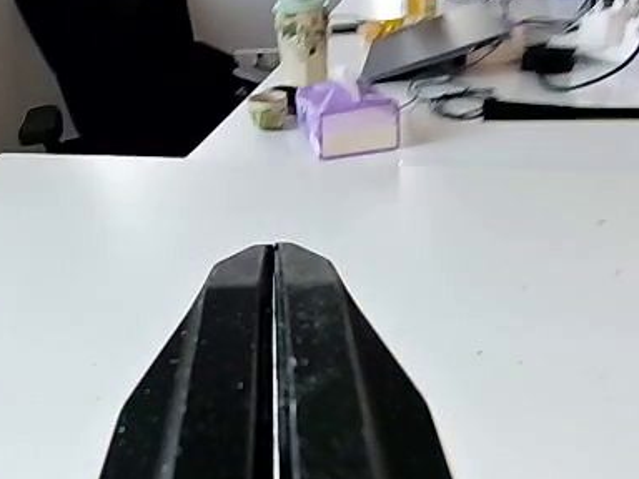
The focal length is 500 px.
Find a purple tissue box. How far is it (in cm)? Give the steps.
Location: (345, 118)
Opposite edges: (300, 123), (398, 111)
Size in pixels = sqrt((398 - 300)^2 + (123 - 111)^2) = 99 px
True size: about 11.1 cm
Depth = focal length * true size / size in pixels = 500 * 11.1 / 99 = 56.1 cm
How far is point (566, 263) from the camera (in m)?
0.38
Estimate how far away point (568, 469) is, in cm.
24.5
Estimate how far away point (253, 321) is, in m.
0.07
